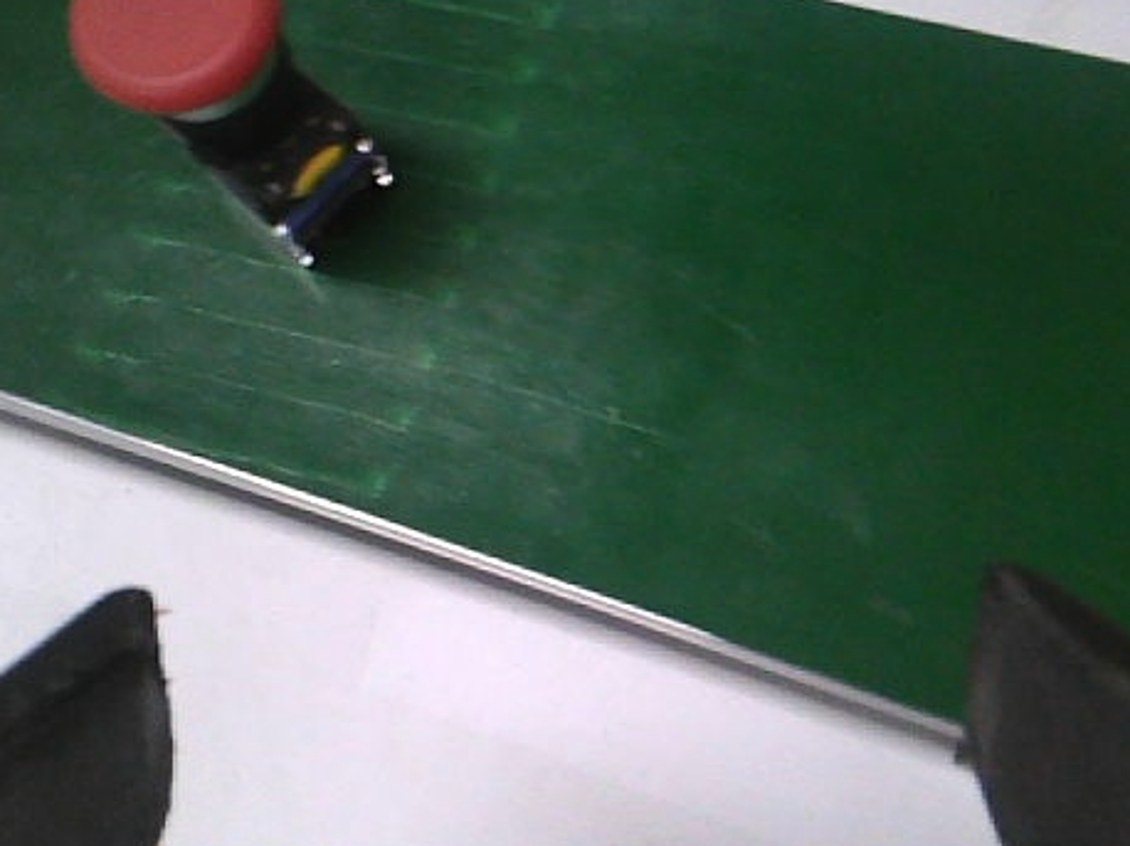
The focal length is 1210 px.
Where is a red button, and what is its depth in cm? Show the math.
Pixel: (176, 11)
Endpoints: (70, 16), (280, 16)
Span in pixels = 280 - 70 = 210 px
Real span ~ 3.7 cm
Distance = focal length * real span / span in pixels = 1210 * 3.7 / 210 = 21.3 cm
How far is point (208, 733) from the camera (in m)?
0.314
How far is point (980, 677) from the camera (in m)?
0.116
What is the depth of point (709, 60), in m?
0.282
